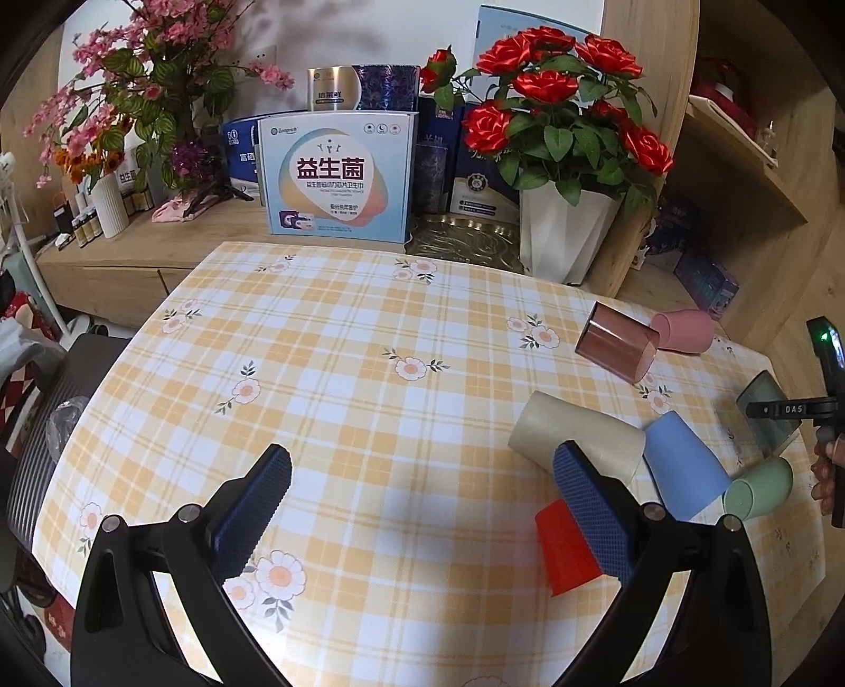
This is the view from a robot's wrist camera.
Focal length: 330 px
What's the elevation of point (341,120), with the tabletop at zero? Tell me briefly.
Its height is 195 mm.
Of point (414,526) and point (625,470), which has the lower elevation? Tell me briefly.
It's point (414,526).
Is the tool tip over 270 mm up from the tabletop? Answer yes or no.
no
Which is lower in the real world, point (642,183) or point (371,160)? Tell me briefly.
Point (371,160) is lower.
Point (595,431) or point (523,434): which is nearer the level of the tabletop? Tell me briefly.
It's point (523,434).
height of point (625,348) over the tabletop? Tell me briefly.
Its height is 44 mm.
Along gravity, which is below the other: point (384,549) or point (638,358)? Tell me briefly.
It's point (384,549).
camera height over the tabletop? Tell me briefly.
The camera is at 249 mm.
